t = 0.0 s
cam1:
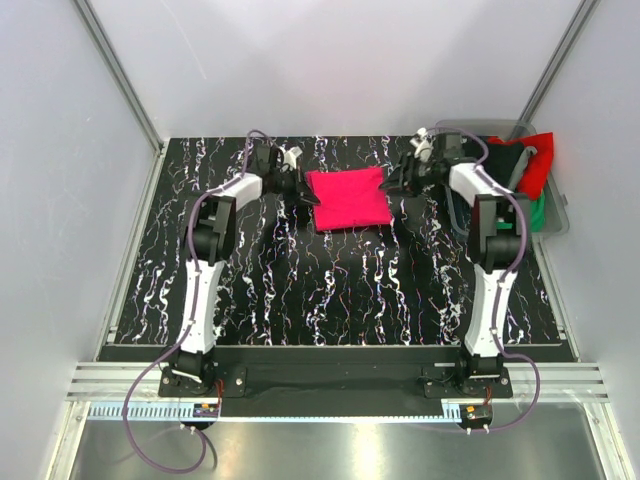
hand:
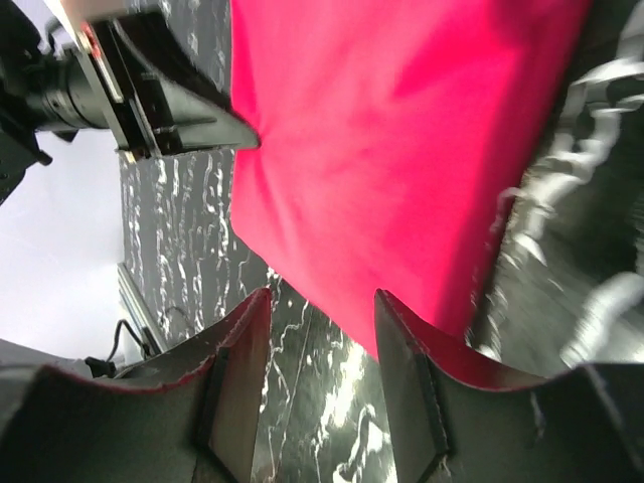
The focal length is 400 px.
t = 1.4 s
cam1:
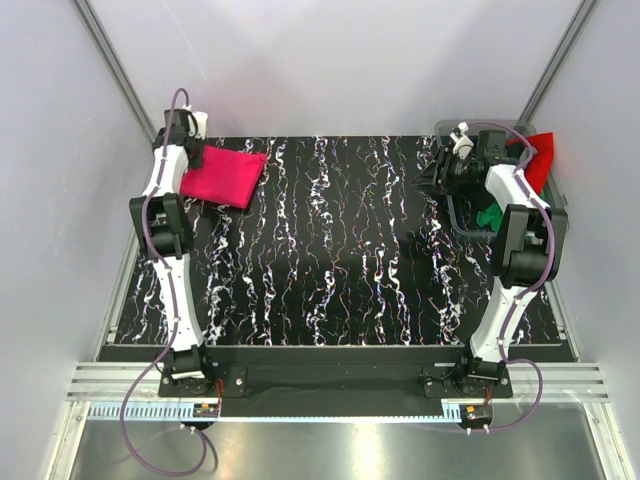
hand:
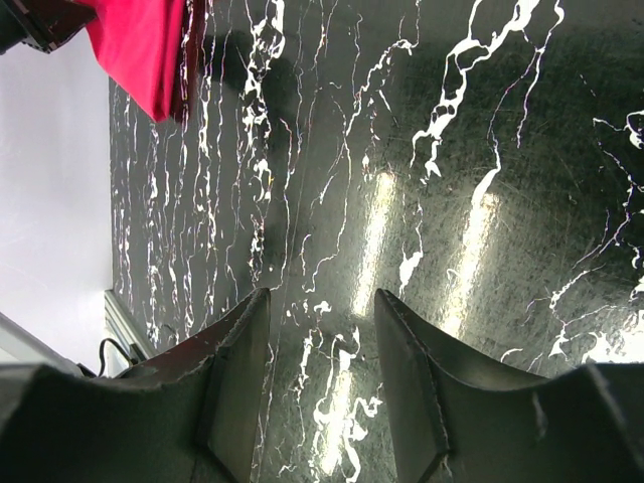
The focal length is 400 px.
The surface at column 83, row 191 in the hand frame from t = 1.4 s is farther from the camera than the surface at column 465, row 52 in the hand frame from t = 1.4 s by 587 mm.
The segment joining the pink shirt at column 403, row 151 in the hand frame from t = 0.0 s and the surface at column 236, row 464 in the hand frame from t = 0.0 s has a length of 152 mm.
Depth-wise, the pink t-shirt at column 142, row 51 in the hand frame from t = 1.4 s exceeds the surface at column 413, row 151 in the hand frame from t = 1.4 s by 260 mm.
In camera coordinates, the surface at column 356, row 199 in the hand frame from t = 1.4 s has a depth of 304 mm.
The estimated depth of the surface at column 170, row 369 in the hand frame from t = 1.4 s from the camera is 76 mm.
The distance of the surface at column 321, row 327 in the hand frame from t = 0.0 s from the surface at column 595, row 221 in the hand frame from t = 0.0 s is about 201 mm.
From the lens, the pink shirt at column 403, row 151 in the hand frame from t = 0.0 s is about 193 mm away.
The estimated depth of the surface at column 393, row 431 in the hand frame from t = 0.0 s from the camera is 111 mm.
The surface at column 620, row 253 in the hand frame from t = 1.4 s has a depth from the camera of 184 mm.
